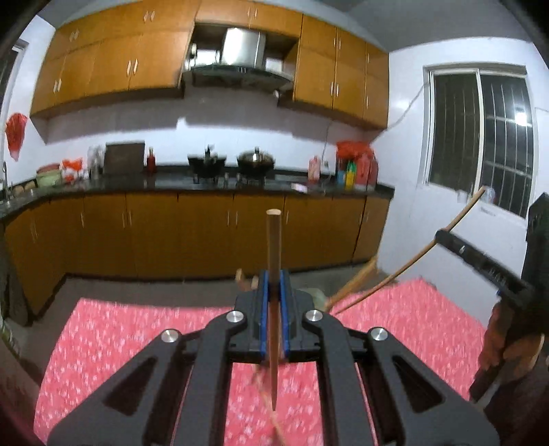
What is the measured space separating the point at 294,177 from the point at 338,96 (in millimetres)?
914

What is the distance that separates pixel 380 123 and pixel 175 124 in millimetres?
2011

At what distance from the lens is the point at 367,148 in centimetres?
203.4

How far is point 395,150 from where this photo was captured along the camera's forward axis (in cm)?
181.1

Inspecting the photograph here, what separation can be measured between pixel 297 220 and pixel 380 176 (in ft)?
3.833

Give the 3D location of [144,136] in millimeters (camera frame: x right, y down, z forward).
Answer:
(-1159, -787, 1513)

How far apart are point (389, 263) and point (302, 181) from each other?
4.070 feet

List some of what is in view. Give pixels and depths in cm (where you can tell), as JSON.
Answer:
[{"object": "window", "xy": [480, 137]}, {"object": "chopstick", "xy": [273, 247], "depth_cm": 9.6}]

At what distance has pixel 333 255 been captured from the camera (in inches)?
74.39

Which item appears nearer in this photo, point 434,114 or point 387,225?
point 434,114

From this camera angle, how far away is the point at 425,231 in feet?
5.035

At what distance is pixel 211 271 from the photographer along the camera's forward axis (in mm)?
1544

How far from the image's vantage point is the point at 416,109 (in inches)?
57.57

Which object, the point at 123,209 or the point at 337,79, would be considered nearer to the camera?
the point at 123,209

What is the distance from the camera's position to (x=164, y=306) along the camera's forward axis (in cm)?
123.0

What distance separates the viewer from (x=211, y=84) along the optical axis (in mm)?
1495

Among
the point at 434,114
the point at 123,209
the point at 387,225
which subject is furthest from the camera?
the point at 387,225

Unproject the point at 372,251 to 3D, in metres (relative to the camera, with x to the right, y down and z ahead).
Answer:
(1.053, 0.294, 2.070)
